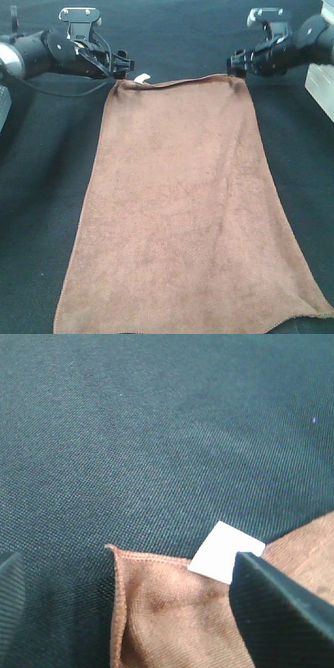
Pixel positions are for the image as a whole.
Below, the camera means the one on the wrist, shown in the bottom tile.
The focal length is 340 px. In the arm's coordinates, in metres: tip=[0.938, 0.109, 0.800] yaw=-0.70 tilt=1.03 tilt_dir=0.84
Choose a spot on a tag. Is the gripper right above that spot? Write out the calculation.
Tag: at (226, 552)
Where the gripper would land: (121, 616)
Error right in the picture: about 0.058 m
Error up in the picture: about 0.040 m
Picture right, in the arm's axes = (cos(yaw), sin(yaw)) = (cos(-0.70), sin(-0.70)) = (0.765, -0.644)
Picture up, in the arm's axes = (-sin(yaw), cos(yaw)) = (0.644, 0.765)
Move = error right * picture right + error up * picture up = 0.058 * (0.765, -0.644) + 0.040 * (0.644, 0.765) = (0.070, -0.007) m
Target = tip + move = (0.938, 0.109) + (0.070, -0.007) = (1.008, 0.102) m
Length of the move = sqrt(0.070^2 + (-0.007)^2) = 0.070 m
Lined up (within 0.02 m)? 0.070 >= 0.02, so no
